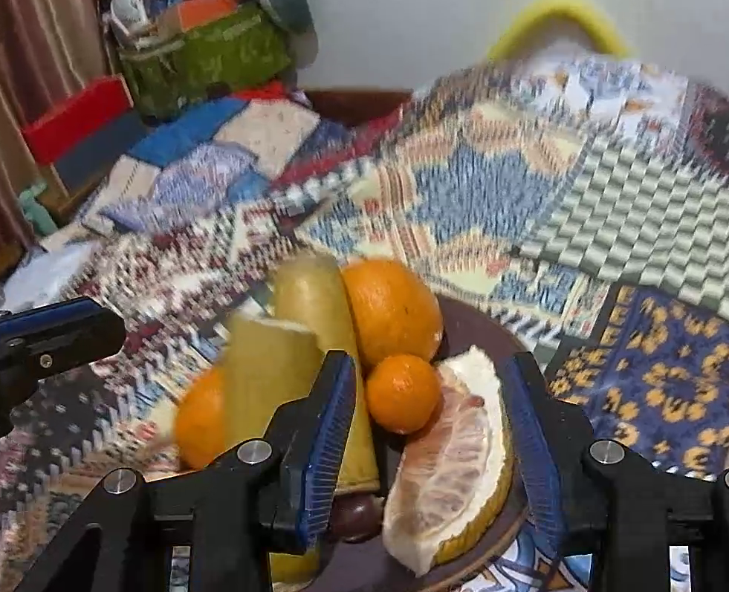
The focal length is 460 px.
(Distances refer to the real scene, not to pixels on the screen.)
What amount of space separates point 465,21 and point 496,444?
1357 mm

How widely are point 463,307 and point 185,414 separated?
16.5 centimetres

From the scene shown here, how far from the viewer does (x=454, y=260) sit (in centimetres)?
31.7

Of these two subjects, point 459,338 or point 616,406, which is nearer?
point 616,406

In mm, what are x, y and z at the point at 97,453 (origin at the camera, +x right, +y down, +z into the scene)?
(-172, 102, 246)

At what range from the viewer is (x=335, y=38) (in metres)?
1.448

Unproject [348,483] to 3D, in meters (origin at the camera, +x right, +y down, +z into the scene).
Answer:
(-0.008, 0.078, 0.180)

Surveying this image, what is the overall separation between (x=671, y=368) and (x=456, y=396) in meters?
0.121

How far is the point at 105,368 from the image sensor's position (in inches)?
11.22

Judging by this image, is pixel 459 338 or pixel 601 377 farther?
pixel 459 338

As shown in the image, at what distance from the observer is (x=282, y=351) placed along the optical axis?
15.8 cm

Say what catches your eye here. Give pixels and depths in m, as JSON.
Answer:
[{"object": "pomelo wedge", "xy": [455, 469], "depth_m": 0.184}, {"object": "red box", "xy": [76, 127], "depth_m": 0.872}, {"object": "small dark brown fruit", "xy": [358, 513], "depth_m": 0.184}, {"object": "small mandarin", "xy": [404, 394], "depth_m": 0.197}, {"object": "dark brown plate", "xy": [484, 335], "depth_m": 0.250}]

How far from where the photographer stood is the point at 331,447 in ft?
0.298

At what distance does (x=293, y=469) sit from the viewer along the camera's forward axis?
7.9 centimetres

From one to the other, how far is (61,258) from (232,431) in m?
0.720

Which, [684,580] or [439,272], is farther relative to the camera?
[439,272]

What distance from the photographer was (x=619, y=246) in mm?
290

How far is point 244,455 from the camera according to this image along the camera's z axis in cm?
8.1
